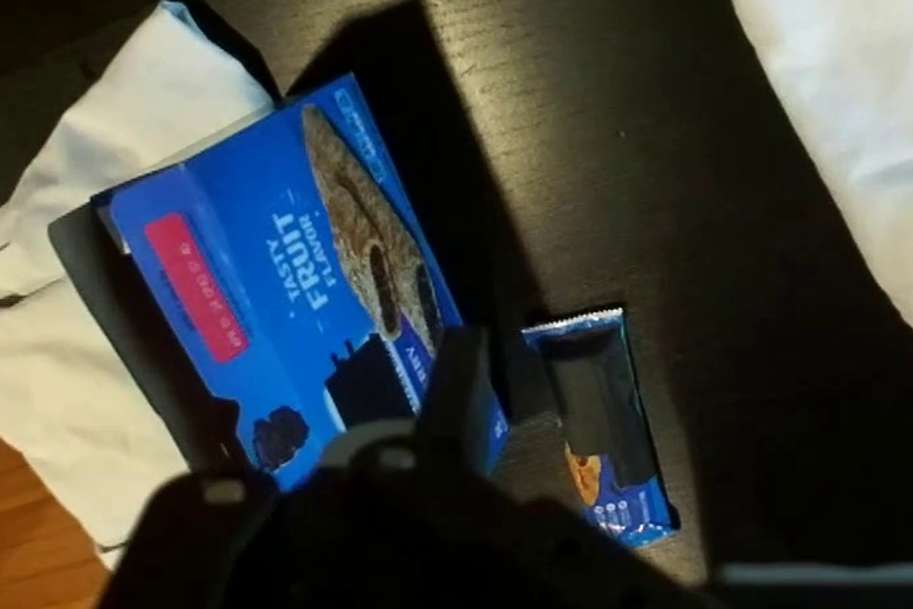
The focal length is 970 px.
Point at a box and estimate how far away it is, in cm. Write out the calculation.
Pixel: (290, 260)
Edge pixels: (224, 137), (366, 421)
Size in the image = sqrt((366 - 224)^2 + (421 - 137)^2) = 318 px
Real size: about 11.7 cm
Depth = focal length * real size / size in the image = 970 * 11.7 / 318 = 35.7 cm
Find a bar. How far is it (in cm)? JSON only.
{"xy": [602, 422], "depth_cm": 50.2}
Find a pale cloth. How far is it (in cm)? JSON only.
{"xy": [57, 389], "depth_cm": 50.2}
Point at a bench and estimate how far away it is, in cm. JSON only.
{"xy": [631, 119], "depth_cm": 43.9}
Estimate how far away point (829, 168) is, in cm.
42.2
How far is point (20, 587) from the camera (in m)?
1.538
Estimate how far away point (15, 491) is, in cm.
147.1
